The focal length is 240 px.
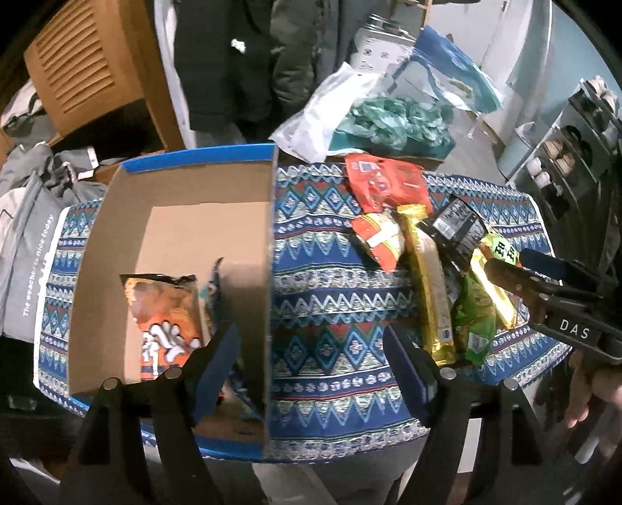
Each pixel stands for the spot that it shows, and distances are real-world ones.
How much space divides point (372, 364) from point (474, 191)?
385 millimetres

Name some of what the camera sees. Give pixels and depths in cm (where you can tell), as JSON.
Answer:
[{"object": "shoe rack", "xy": [564, 155]}, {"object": "patterned tablecloth", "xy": [331, 272], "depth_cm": 28.8}, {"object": "cardboard box", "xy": [175, 218], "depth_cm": 32.3}, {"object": "grey bag", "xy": [27, 241]}, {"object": "white plastic bag", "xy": [323, 117], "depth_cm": 41.9}, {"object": "louvered wooden door", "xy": [86, 78]}]

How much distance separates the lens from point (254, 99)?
431 millimetres

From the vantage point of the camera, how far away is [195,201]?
12.81 inches

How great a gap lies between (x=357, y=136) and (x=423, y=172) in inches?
5.80

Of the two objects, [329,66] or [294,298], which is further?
[329,66]

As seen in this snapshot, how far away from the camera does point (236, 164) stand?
26.4 cm

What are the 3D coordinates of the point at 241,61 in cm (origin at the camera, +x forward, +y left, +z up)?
(35.6, 14.4, 42.3)

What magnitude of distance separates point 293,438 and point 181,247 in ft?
0.95

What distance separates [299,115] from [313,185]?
22.6cm

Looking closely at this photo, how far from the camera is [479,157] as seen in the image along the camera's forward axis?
1043mm

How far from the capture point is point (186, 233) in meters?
0.31

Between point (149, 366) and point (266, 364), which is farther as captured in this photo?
point (149, 366)

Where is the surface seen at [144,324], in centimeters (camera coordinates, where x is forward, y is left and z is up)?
(19.1, 16.6, -6.3)

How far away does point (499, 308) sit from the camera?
0.27m

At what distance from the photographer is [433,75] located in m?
0.32

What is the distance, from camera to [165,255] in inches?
11.76

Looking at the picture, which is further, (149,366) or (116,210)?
(116,210)
